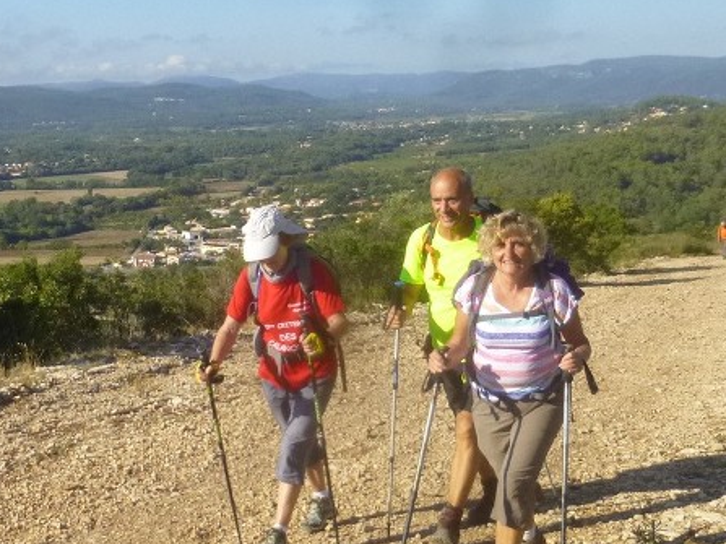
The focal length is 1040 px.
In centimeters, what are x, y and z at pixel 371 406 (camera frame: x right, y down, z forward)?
(7, 117, 893)

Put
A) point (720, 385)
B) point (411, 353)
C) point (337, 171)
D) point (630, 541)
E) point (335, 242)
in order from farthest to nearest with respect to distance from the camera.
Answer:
point (337, 171) > point (335, 242) > point (411, 353) > point (720, 385) > point (630, 541)

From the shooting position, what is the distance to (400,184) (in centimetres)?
4301

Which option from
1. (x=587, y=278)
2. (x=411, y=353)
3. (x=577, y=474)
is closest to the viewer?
(x=577, y=474)

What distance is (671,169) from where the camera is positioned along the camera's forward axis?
65.3 metres

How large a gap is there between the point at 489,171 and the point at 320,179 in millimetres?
9319

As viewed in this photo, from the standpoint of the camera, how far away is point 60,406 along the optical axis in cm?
894

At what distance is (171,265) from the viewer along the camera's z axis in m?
16.6

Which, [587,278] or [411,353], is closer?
[411,353]

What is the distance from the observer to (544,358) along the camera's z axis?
181 inches

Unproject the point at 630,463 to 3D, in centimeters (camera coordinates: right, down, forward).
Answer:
(182, 131, 697)

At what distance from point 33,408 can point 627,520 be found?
527 cm

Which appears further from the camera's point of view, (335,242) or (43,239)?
(43,239)

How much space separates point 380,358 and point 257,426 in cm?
323

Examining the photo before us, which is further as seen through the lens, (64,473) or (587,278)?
(587,278)

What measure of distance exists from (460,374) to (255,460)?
2.58 metres

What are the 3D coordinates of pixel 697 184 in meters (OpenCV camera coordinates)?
(20.63, -5.36, 63.85)

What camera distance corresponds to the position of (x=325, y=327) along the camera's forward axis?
205 inches

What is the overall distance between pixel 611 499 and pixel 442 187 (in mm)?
2413

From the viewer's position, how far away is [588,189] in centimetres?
5715

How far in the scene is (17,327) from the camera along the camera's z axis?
488 inches

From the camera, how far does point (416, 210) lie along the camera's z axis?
17.8m

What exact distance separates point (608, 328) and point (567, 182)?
46.7 metres
